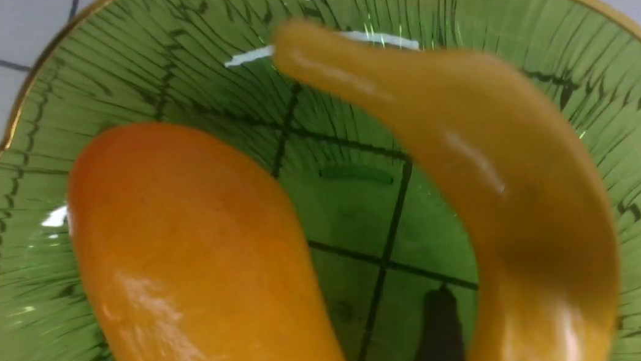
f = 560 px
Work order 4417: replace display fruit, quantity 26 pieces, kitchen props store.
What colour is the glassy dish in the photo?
The dish is green, with a gold-coloured rim.
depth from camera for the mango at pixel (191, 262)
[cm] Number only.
16.0
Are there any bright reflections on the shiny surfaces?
Yes, several bright glare spots.
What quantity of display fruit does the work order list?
26 pieces
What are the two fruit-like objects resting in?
They are resting in a see-through bowl or dish.
